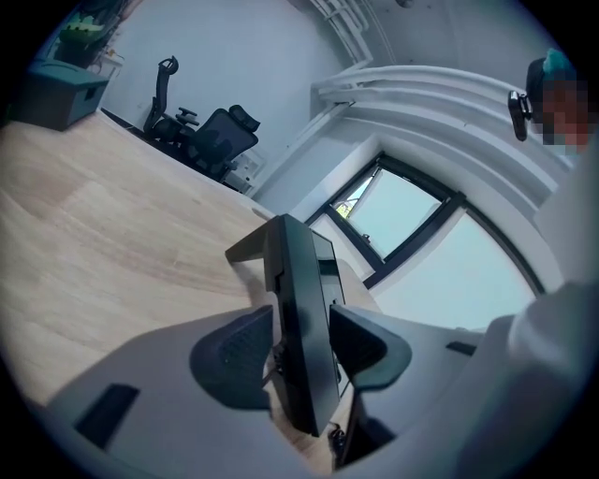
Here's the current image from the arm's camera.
[request] What depth does the camera see the surface at <256, 292> at? I need it in cm. A rough figure will do.
[reply] It's about 16 centimetres away.
[request] What depth does the camera see the surface at <248, 202> at? I need it in cm. A rough figure will do.
[reply] It's about 33 centimetres away.
[request] What depth does the camera see the surface at <310, 280> at? I need it in cm. A rough figure will do.
[reply] It's about 11 centimetres away.
[request] What depth does the camera see the surface at <362, 187> at? I need it in cm. A rough figure will do.
[reply] It's about 143 centimetres away.
[request] What depth does the camera see the surface at <403, 138> at? I need it in cm. A rough figure will do.
[reply] It's about 86 centimetres away.
